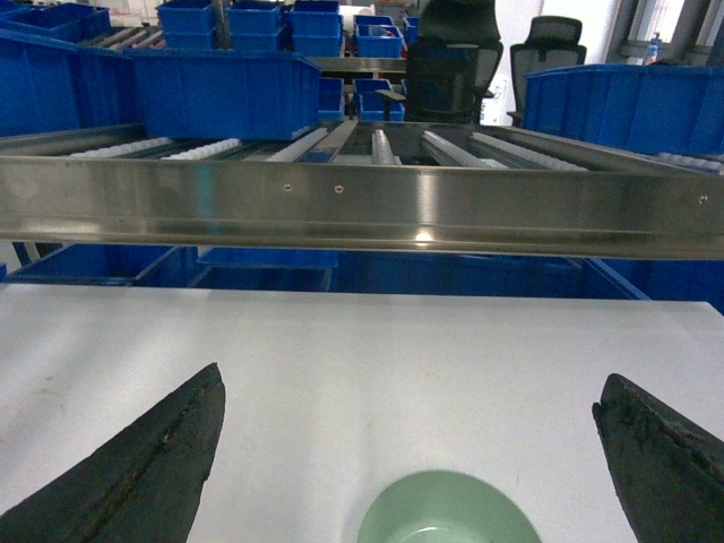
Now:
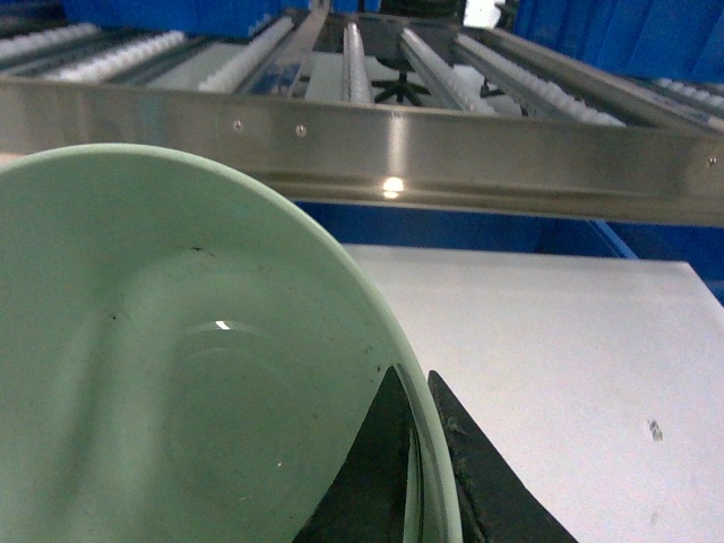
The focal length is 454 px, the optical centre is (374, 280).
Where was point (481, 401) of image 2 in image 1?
[511, 417]
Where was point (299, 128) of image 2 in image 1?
[337, 187]
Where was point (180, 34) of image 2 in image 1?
[236, 140]
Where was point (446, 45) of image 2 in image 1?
[462, 140]
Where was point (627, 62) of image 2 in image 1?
[627, 141]
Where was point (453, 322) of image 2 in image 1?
[480, 354]
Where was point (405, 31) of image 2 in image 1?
[426, 132]
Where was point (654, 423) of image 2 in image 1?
hidden
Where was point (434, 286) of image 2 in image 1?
[462, 325]
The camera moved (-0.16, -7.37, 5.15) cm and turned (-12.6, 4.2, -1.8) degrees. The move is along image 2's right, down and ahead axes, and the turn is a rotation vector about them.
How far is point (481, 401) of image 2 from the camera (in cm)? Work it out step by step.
Match in image 1: (511, 417)
Lens distortion: small
Without the rotation = (511, 417) rotated by (12.6, -4.2, 1.8) degrees = (468, 315)
Parallax in y = 315 - 401 = -86 px
Pixels from centre = 315 - 280 = 35 px
Depth = (focal length * move down - pixels from centre * move ahead) / parallax = (454 * (-7.37) - 35 * 5.15) / (-86) = (-3345.98 - 180.25) / (-86) = -3526.23 / (-86) = 41.0 cm
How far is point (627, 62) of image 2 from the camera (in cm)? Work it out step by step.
Match in image 1: (627, 141)
Lens distortion: small
Without the rotation = (627, 141) rotated by (12.6, -4.2, 1.8) degrees = (612, 39)
Parallax in y = 39 - 62 = -23 px
Pixels from centre = 39 - 280 = -241 px
Depth = (focal length * move down - pixels from centre * move ahead) / parallax = (454 * (-7.37) - (-241) * 5.15) / (-23) = (-3345.98 - (-1241.15)) / (-23) = -2104.83 / (-23) = 91.5 cm
